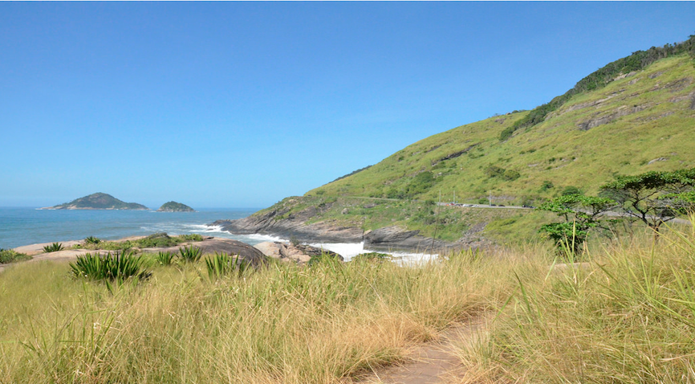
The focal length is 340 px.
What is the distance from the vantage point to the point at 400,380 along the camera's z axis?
9.20 feet

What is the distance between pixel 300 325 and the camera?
3459mm

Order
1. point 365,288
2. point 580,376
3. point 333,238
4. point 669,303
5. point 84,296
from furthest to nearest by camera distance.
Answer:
1. point 333,238
2. point 365,288
3. point 84,296
4. point 669,303
5. point 580,376

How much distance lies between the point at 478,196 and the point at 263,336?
60.4 metres

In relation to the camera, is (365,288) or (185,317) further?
(365,288)

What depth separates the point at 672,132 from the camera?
48.1 m

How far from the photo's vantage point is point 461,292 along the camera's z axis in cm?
484

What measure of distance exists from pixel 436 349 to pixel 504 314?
2.87 feet

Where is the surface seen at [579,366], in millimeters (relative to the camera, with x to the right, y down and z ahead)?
(1451, 1094, 2111)

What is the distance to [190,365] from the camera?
274 cm

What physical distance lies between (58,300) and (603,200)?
15270 mm

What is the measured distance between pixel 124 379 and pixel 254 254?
10.9m

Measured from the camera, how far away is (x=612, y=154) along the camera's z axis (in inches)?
1948

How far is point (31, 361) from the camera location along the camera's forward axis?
256 centimetres

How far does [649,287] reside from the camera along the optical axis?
234 centimetres

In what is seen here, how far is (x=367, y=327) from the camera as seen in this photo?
354 cm

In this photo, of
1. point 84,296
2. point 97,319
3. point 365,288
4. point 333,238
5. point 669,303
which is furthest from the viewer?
point 333,238

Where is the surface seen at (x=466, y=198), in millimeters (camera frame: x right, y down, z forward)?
(21318, 1220, 60250)

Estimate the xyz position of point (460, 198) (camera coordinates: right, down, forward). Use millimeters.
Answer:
(20724, 1106, 61906)

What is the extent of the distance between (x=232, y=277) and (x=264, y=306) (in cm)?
187

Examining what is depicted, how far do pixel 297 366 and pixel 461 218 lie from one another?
149ft

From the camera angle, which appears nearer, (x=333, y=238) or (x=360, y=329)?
(x=360, y=329)
